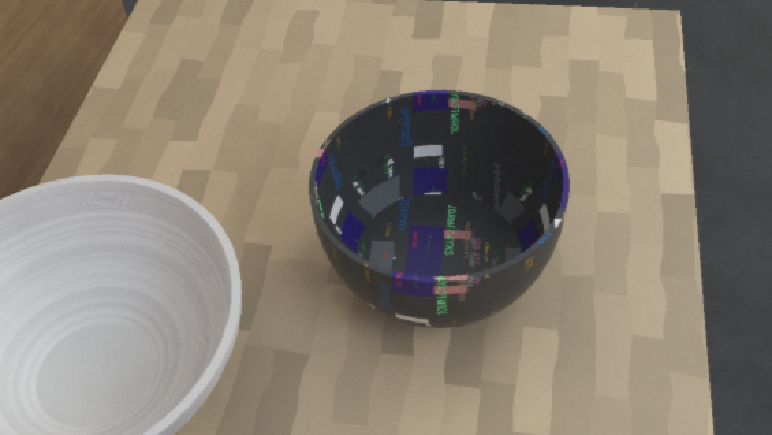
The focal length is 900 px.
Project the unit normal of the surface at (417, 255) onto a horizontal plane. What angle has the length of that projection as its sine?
0°
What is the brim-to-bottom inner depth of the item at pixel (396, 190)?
2.5 inches
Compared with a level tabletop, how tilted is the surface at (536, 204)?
70°
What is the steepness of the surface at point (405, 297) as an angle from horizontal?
86°
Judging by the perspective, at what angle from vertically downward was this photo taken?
40°
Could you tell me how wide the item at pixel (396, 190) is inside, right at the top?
4.9 inches
